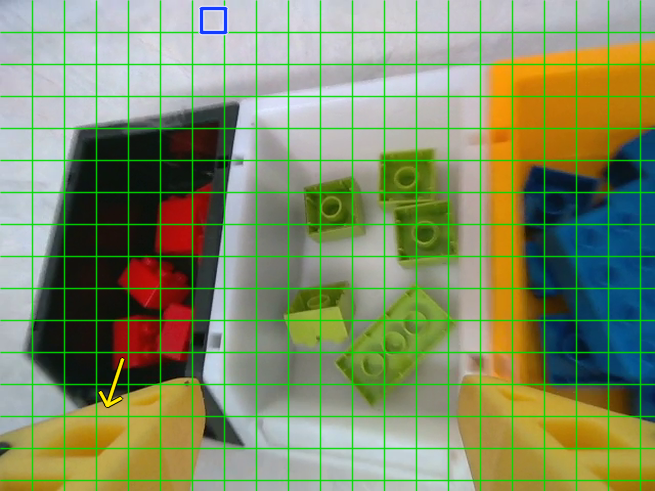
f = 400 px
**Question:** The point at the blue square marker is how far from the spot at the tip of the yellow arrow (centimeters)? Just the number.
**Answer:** 35.9

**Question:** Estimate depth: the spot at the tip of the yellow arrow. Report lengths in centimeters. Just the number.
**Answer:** 7.6

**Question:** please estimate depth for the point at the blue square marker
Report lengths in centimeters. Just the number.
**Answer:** 34.8

